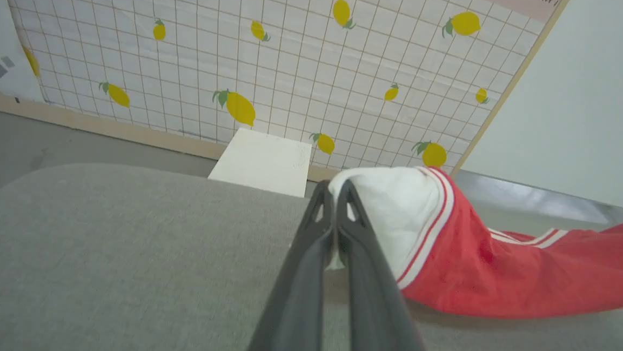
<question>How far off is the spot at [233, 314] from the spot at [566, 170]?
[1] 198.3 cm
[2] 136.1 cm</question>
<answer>[2] 136.1 cm</answer>
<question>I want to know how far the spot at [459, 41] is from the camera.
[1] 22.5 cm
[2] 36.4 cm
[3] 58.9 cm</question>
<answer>[3] 58.9 cm</answer>
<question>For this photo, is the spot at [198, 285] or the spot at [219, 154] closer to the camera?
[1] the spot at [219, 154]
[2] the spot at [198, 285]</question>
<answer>[2] the spot at [198, 285]</answer>
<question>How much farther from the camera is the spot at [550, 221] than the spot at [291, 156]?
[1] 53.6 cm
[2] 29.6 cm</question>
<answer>[2] 29.6 cm</answer>
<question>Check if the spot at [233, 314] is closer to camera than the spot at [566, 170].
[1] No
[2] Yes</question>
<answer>[2] Yes</answer>
